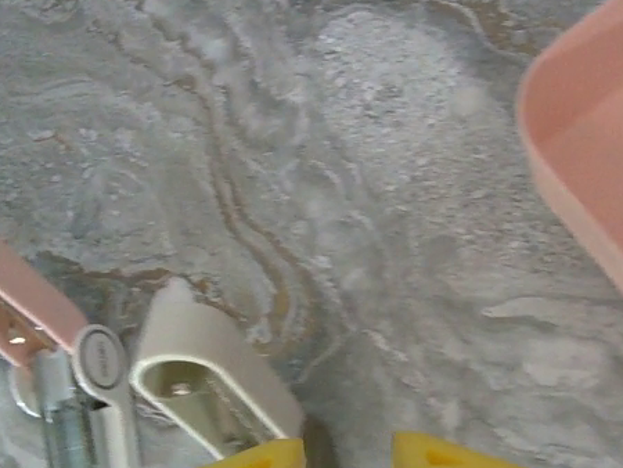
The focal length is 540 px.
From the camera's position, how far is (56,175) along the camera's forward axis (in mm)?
234

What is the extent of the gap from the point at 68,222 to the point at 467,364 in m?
0.166

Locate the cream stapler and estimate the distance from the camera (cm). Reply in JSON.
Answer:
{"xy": [209, 382], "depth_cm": 12.8}

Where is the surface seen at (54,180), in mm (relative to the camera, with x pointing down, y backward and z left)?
(-22, -234, 108)

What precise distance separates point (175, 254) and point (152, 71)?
82mm

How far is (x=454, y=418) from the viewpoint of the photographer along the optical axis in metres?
0.160

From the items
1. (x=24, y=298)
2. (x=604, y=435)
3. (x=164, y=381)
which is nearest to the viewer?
(x=164, y=381)

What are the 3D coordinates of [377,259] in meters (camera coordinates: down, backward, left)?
(0.009, -0.181, -0.022)

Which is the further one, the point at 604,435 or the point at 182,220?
the point at 182,220

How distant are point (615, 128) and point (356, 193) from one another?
3.38 inches

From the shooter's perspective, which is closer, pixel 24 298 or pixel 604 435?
pixel 604 435

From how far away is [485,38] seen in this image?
0.628 feet

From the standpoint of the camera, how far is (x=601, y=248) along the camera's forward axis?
0.129 meters

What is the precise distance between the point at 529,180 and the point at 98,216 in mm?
164

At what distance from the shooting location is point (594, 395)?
15.0cm

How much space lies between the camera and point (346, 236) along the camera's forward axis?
0.187 meters

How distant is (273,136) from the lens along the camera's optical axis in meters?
0.207

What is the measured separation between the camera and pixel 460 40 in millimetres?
194
